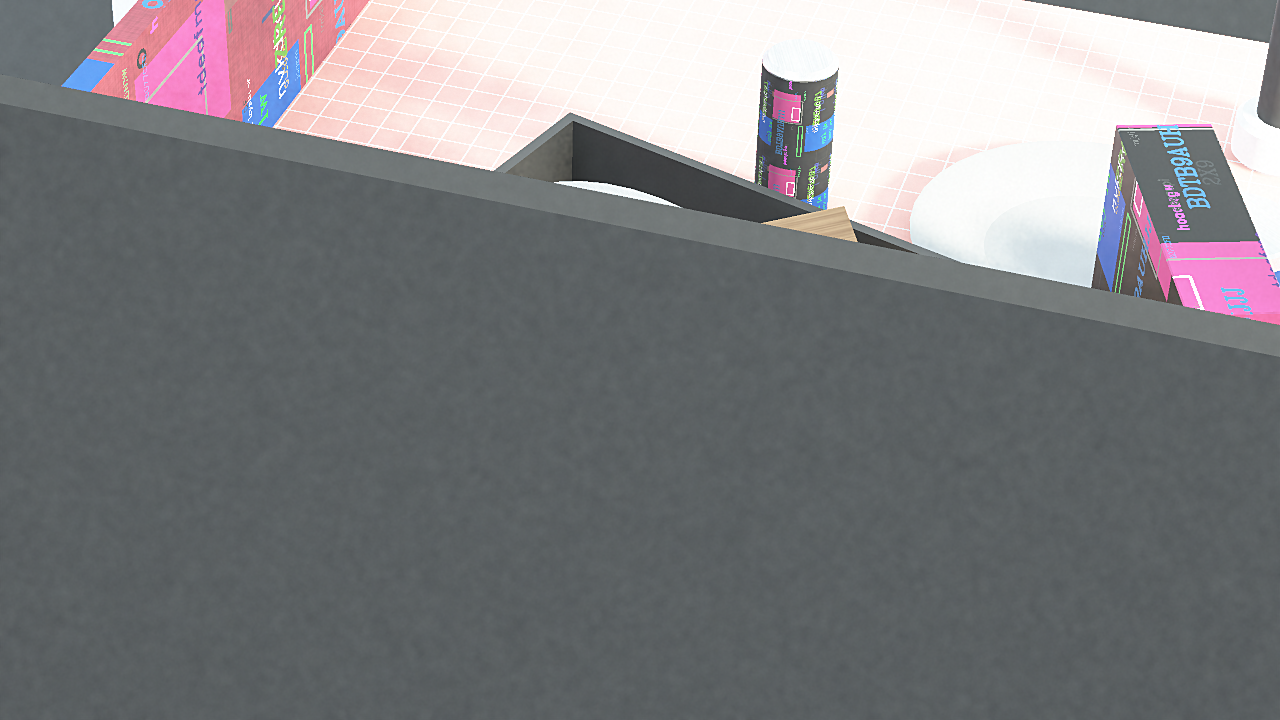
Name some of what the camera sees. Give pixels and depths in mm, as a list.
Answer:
- can (797, 120): 1982 mm

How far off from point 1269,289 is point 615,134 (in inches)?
24.12

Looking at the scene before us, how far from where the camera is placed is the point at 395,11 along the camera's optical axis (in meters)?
2.275

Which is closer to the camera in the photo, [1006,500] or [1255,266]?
[1006,500]

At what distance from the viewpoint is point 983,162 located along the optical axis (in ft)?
6.883

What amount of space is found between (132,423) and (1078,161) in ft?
3.371

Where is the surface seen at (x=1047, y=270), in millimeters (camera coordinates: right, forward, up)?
(285, 2012, 63)

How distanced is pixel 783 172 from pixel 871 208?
0.312 feet

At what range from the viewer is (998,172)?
2.093 meters

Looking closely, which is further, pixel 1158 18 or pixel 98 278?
pixel 1158 18

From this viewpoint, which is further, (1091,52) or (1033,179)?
(1091,52)

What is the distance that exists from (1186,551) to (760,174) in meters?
0.936

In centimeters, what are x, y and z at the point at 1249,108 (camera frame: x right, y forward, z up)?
(45.1, 213.1, 18.6)

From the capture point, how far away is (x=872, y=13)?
7.527 feet

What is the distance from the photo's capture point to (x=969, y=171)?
208.9 centimetres

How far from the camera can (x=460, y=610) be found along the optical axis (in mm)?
1258

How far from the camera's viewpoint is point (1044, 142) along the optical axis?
211.9 cm

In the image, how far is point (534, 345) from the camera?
45.62 inches
